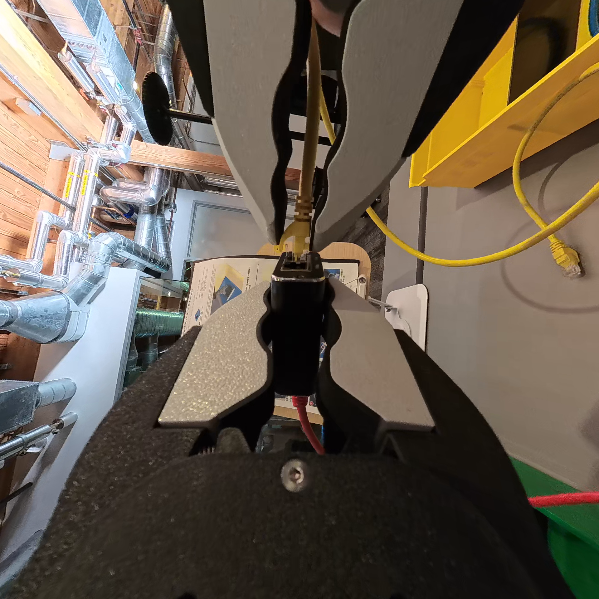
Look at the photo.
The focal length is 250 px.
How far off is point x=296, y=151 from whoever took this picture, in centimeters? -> It's 478.1 centimeters away.
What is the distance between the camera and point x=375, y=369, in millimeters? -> About 77 millimeters from the camera.
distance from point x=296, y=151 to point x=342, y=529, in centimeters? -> About 553.2 centimeters, straight-line.
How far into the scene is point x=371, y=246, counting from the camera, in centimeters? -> Maybe 270.0 centimeters.
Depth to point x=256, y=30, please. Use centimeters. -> Roughly 7.0 centimeters.
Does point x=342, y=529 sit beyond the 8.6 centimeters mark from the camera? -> No
